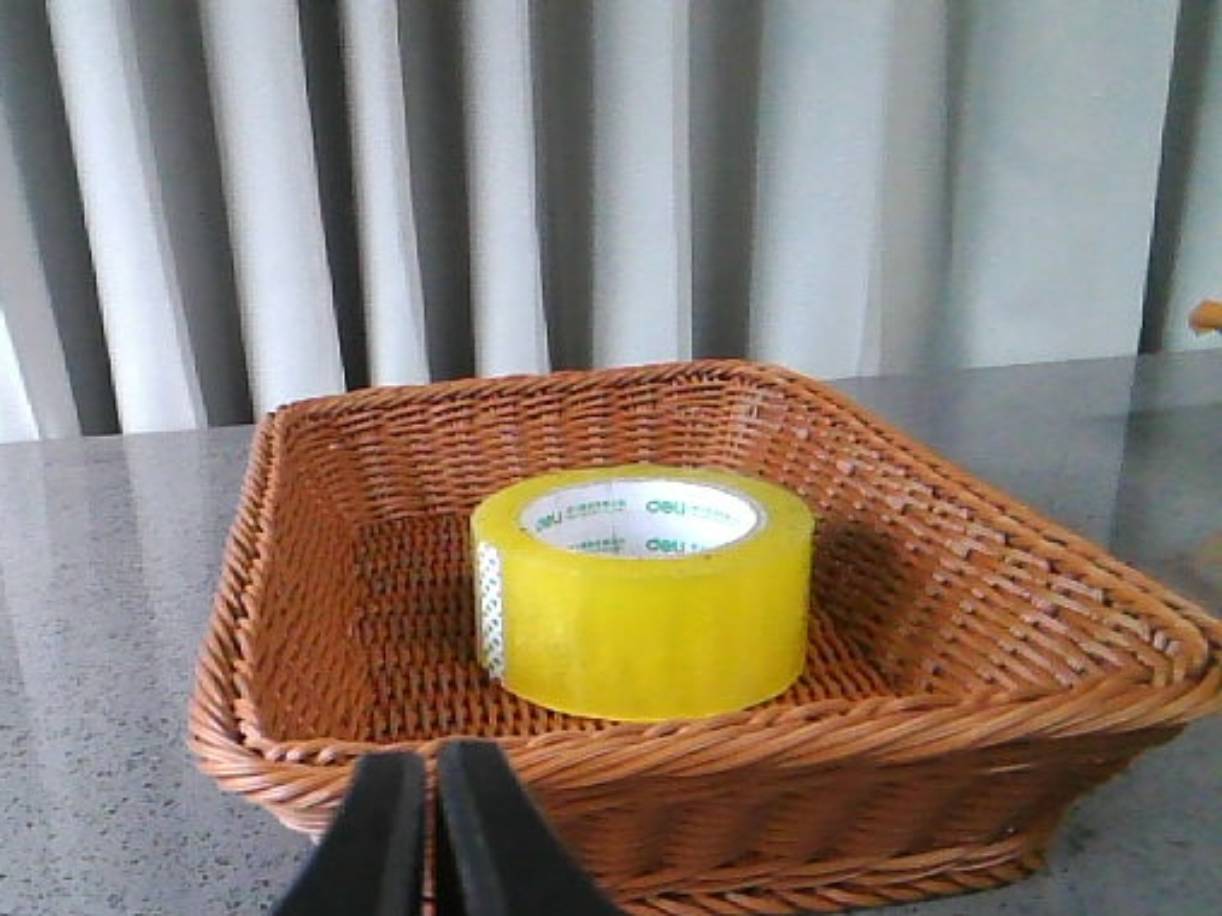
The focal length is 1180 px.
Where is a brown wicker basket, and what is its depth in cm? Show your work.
Pixel: (994, 664)
Endpoints: (237, 520), (1136, 753)
Span in the image = sqrt((1136 - 237)**2 + (753 - 520)**2) = 929 px
True span ~ 26.0 cm
Depth = focal length * true span / span in the image = 1180 * 26.0 / 929 = 33.0 cm
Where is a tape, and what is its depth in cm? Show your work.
Pixel: (639, 589)
Endpoints: (478, 592), (806, 592)
Span in the image = 806 - 478 = 328 px
True span ~ 10.1 cm
Depth = focal length * true span / span in the image = 1180 * 10.1 / 328 = 36.3 cm
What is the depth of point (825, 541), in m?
0.44
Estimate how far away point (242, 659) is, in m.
0.29
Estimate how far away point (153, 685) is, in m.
0.42
